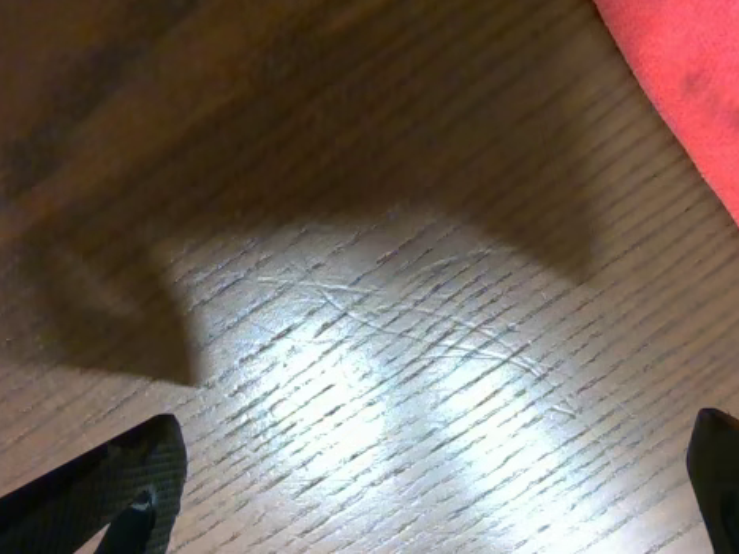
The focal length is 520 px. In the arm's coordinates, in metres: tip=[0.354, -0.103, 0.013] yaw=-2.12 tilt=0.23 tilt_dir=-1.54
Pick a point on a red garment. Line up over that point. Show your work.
Red garment: pixel (716, 40)
Spot straight below the gripper: (412, 390)
Offset right in the picture ≈ 0.058 m
Offset up in the picture ≈ 0.074 m
Picture right, in the arm's axes = (cos(yaw), sin(yaw)) = (cos(-2.12), sin(-2.12)) = (-0.522, -0.853)
Picture up, in the arm's axes = (-sin(yaw), cos(yaw)) = (0.853, -0.522)
Move = offset right × picture right + offset up × picture up = 0.058 × (-0.522, -0.853) + 0.074 × (0.853, -0.522) = (0.033, -0.088) m
New position = tip + move = (0.354, -0.103) + (0.033, -0.088) = (0.387, -0.191) m
Length of the move = √(0.033² + (-0.088)²) = 0.094 m
Lined up before moving (within 0.02 m)? 0.094 ≥ 0.02, so no
